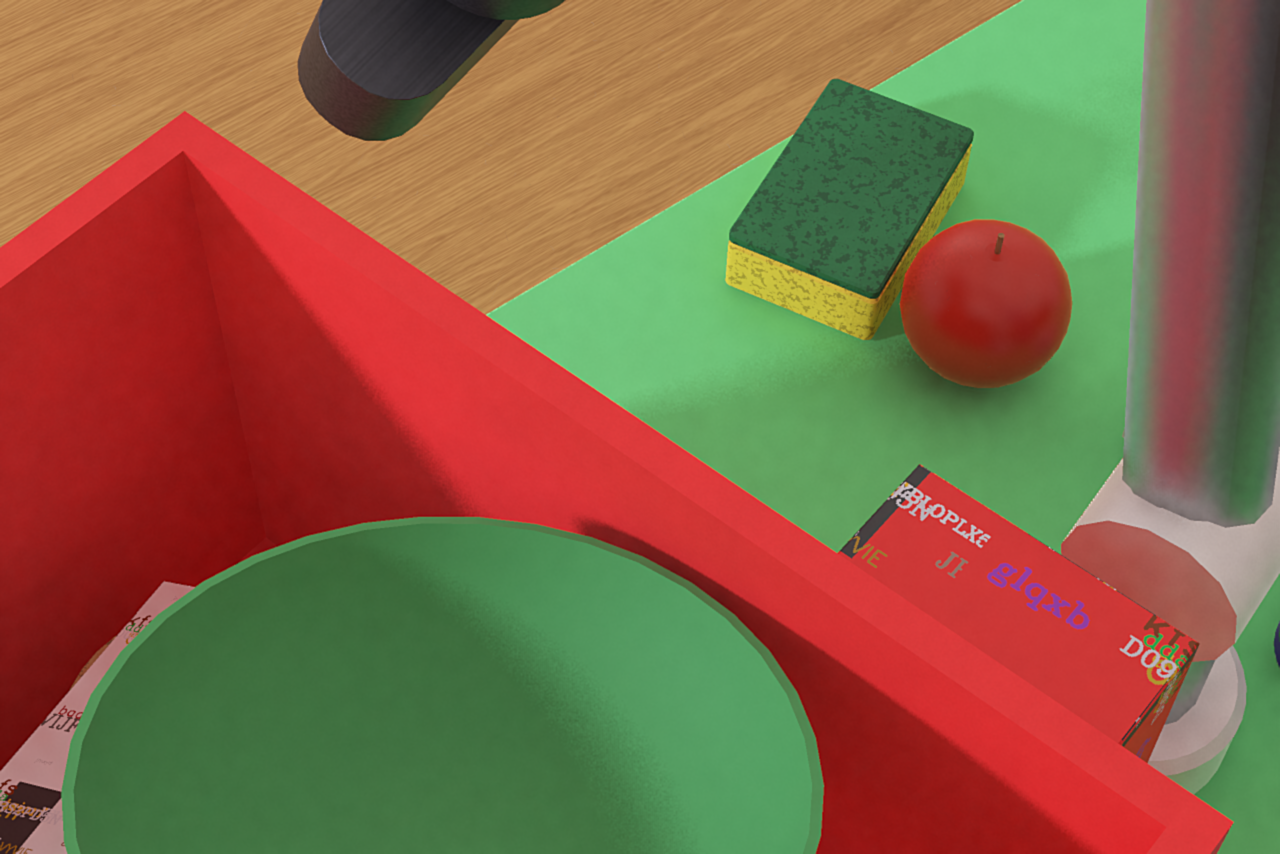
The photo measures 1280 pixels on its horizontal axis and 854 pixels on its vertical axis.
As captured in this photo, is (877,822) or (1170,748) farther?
(1170,748)

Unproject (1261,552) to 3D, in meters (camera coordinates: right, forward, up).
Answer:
(0.194, 0.683, -0.039)

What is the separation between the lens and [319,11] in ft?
2.211

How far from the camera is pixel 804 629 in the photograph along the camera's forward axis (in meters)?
0.609

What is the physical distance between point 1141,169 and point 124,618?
40.9 centimetres

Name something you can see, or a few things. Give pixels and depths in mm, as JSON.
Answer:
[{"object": "sponge", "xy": [848, 208], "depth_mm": 920}]

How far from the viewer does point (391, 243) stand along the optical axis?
176.4 cm

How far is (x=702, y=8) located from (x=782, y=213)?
105.3 centimetres

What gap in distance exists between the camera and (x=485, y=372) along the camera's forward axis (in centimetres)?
63.8

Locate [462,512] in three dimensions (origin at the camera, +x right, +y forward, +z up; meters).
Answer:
(-0.058, 0.713, -0.028)

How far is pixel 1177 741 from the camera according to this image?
772 millimetres

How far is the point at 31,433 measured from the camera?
0.696 meters

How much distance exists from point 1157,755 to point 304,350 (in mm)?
328

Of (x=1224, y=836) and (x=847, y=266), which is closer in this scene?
(x=1224, y=836)

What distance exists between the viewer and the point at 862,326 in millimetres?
913

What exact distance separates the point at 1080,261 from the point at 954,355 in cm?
11.1

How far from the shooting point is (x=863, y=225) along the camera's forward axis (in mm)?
914

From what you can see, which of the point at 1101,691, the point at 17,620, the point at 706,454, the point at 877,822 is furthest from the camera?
the point at 706,454
